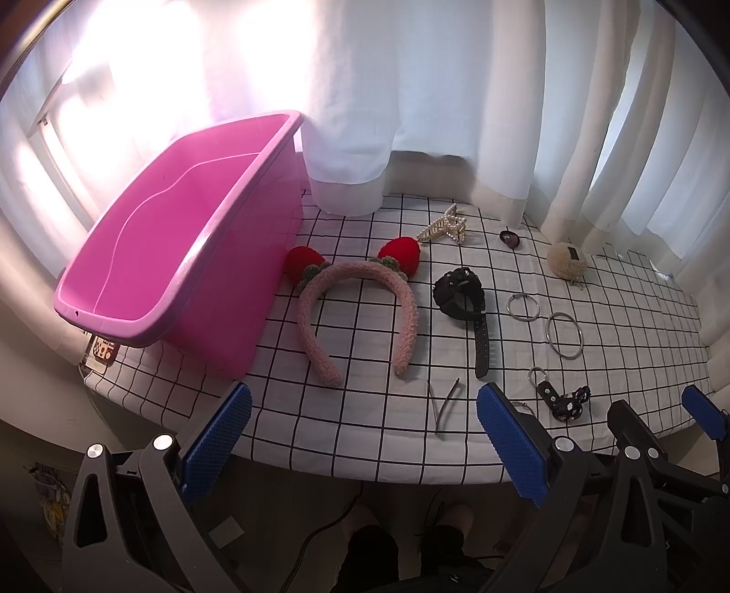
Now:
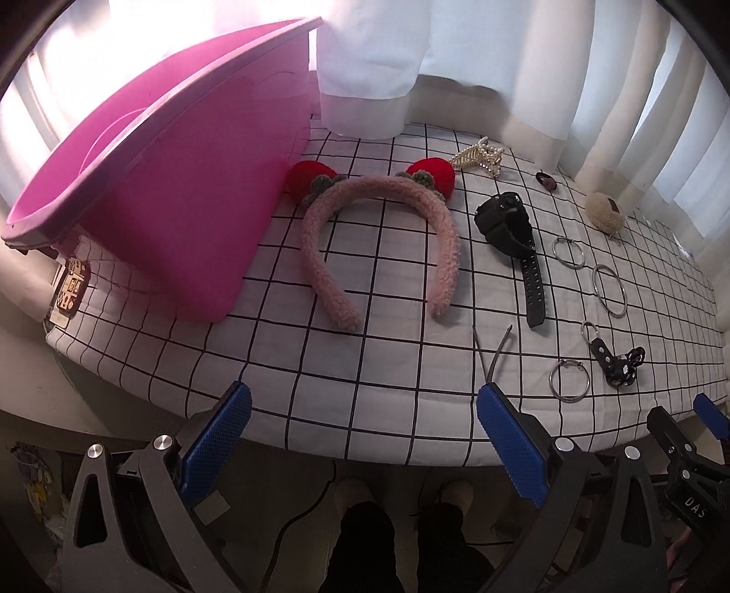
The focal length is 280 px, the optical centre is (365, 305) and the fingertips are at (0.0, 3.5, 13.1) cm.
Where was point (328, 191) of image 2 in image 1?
[316, 278]
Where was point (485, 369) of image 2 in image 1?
[436, 413]
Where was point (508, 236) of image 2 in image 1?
[457, 307]
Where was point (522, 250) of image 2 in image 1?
[472, 315]
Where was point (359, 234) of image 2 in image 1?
[342, 309]
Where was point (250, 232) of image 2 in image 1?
[260, 309]
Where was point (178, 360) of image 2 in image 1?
[209, 406]
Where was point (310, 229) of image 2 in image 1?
[304, 310]
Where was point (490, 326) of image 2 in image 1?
[442, 379]
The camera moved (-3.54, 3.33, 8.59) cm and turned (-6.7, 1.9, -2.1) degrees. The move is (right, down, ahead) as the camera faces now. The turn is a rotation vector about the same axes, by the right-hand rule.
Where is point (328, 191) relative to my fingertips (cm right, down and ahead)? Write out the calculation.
Same point in image 1: (316, 278)
Lens distortion: too large to triangulate
Depth by eye: about 25.4 cm
Right of the camera: about -3.6 cm
Down from the camera: about -11.0 cm
Offset = (right, down, depth) - fingertips = (-3.6, -11.0, 25.4) - (0.0, 3.5, 13.1) = (-3.6, -14.5, 12.3) cm
If I closed now, would that point be between the fingertips? no
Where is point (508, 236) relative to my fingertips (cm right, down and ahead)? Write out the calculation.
Same point in image 1: (457, 307)
Lens distortion: too large to triangulate
Depth by eye: about 23.0 cm
Right of the camera: about 13.3 cm
Down from the camera: about -6.3 cm
Offset = (right, down, depth) - fingertips = (13.3, -6.3, 23.0) - (0.0, 3.5, 13.1) = (13.3, -9.8, 9.9) cm
If I closed now, would that point be between the fingertips? no
